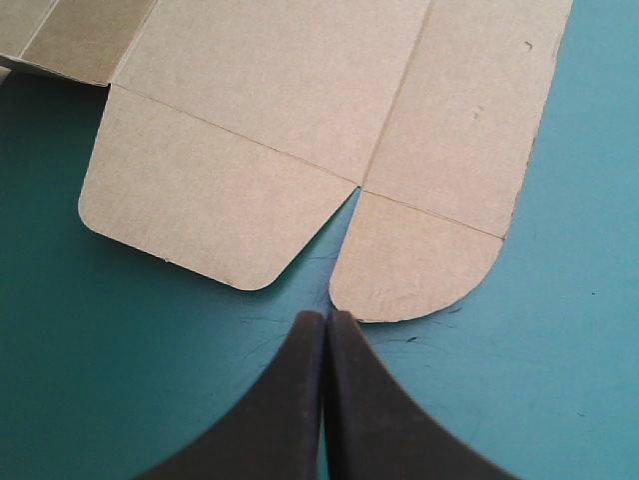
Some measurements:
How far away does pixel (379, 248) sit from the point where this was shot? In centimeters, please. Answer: The depth is 31.0 centimeters.
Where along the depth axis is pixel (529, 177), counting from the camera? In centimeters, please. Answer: The depth is 33.0 centimeters.
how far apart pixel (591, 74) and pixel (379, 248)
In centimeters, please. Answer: It's about 20.2 centimeters.
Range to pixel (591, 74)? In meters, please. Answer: That's 0.354 meters.
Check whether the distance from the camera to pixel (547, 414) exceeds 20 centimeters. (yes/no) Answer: yes
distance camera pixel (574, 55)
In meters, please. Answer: About 0.359 meters from the camera.
